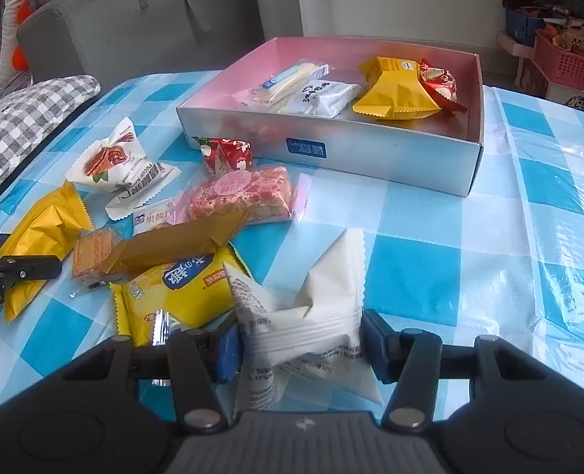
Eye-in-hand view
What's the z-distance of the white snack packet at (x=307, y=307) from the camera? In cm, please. roughly 11.8 centimetres
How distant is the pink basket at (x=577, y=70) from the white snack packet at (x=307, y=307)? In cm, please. roughly 101.2 centimetres
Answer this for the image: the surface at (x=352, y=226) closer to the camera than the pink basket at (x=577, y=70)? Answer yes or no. yes
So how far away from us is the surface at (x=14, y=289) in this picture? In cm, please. roughly 19.7 centimetres
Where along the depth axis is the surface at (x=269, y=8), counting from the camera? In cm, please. roughly 105.6 centimetres
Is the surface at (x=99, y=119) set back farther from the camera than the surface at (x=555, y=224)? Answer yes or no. yes
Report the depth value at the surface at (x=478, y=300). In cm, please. roughly 17.2 centimetres
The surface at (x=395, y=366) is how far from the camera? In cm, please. roughly 9.2 centimetres
